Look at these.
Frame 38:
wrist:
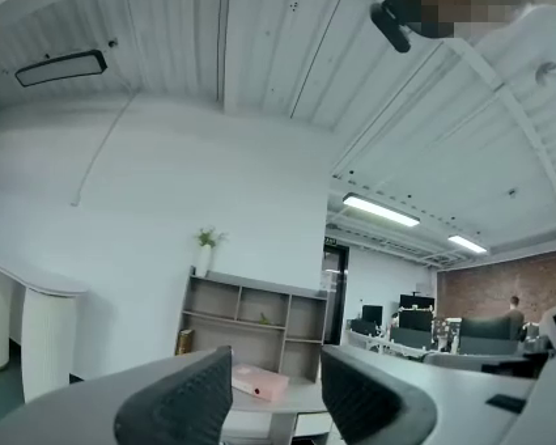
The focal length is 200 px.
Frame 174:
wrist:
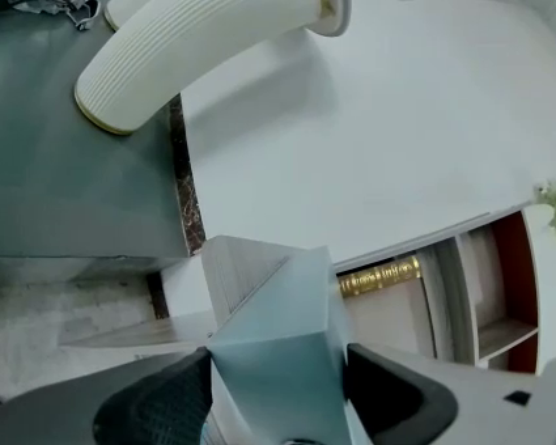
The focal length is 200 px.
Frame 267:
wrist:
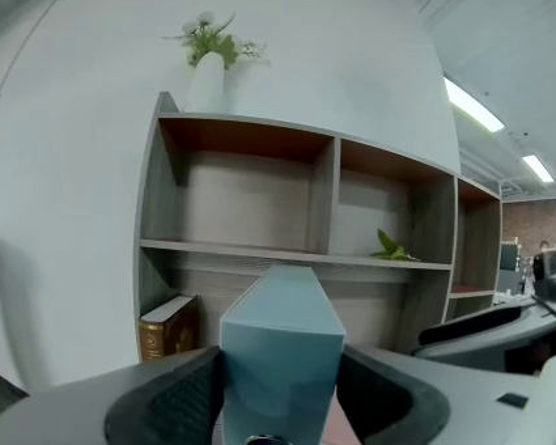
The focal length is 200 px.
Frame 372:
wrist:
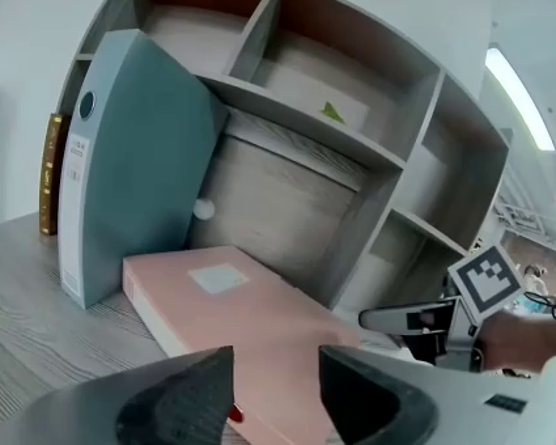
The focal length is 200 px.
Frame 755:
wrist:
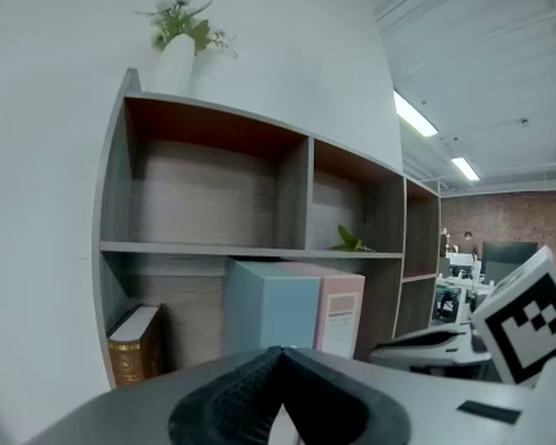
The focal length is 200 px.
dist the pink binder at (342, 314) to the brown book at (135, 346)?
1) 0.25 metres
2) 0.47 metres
1
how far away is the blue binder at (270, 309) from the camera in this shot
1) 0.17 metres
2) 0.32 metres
1
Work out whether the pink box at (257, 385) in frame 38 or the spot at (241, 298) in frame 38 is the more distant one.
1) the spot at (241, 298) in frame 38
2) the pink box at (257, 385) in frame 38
1
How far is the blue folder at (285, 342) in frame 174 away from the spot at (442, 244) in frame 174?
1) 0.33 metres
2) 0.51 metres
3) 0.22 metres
2
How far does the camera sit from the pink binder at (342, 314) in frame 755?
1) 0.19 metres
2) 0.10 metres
1
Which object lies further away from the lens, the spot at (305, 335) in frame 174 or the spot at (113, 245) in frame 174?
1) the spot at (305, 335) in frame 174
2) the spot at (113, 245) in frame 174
2
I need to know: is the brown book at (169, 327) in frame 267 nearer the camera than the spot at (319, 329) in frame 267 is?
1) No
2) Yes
1
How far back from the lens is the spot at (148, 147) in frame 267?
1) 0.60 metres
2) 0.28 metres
2
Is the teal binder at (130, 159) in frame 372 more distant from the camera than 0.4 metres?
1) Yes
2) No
2
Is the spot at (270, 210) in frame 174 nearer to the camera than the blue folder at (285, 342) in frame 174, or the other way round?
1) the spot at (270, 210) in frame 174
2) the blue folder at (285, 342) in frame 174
2
